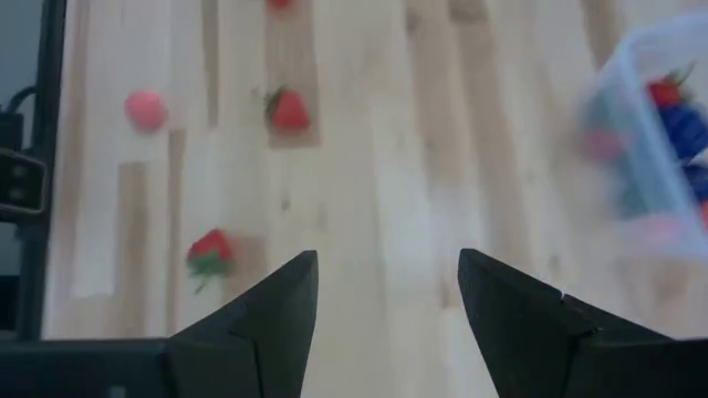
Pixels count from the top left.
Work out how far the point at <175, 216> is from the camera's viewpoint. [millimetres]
~303 mm

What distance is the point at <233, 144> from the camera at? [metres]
~0.316 m

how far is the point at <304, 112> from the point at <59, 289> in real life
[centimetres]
~24.8 cm

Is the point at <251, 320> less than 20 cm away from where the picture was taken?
yes

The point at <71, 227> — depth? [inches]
~11.8 in

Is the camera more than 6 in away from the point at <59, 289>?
yes

